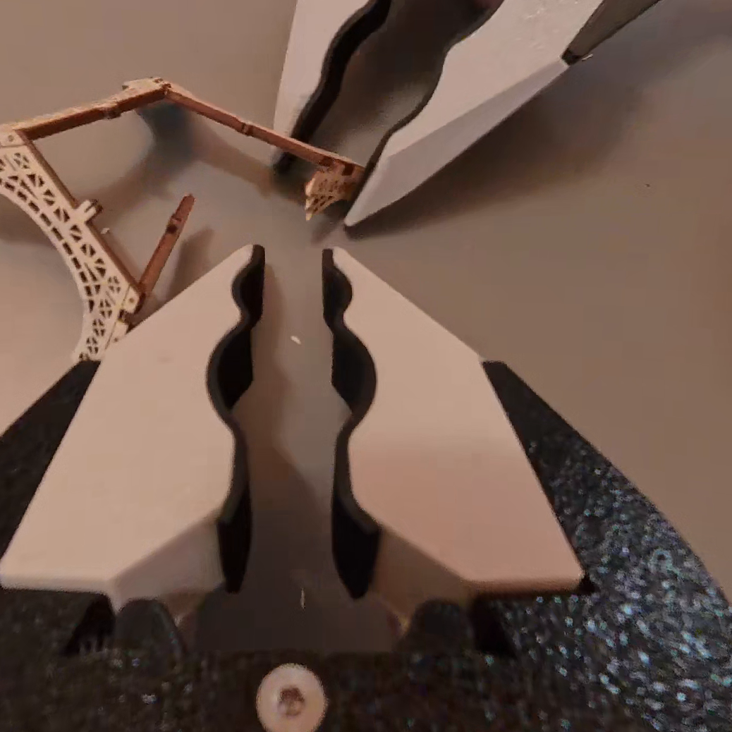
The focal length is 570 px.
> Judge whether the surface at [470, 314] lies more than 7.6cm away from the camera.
yes
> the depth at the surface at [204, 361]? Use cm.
9cm
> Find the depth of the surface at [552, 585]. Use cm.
7cm
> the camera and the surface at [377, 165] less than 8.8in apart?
yes
